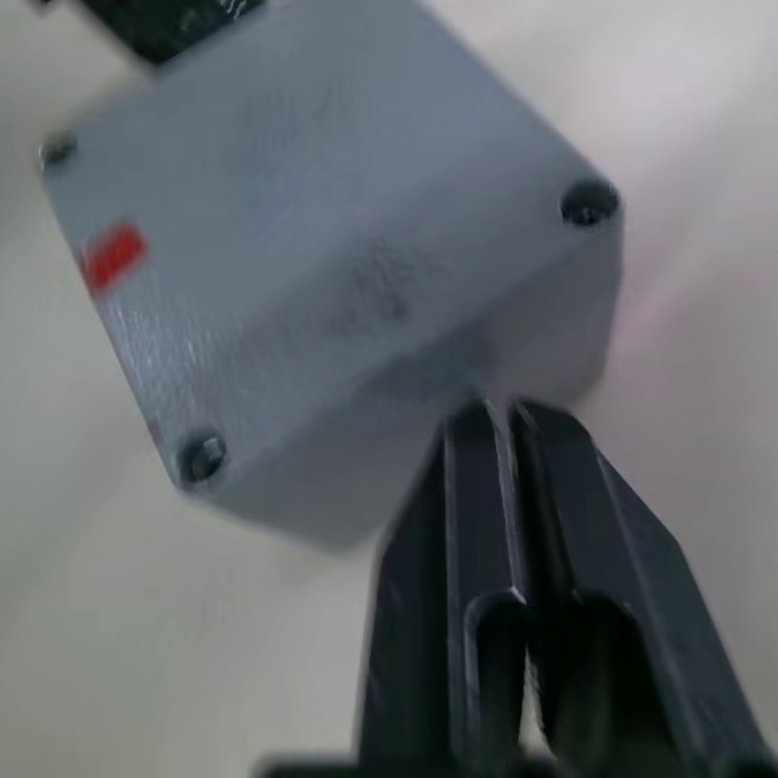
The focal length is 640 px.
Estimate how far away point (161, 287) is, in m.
0.095
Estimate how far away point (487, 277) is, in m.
0.087
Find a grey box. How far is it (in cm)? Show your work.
Location: (318, 230)
Endpoints: (130, 383), (545, 126)
Span in pixels = √((545 - 130)² + (383 - 126)²) = 488 px
Physical span ≈ 7.0 cm
Depth = focal length × physical span / span in pixels = 640 × 7.0 / 488 = 9.2 cm
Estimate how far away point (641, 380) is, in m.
0.127
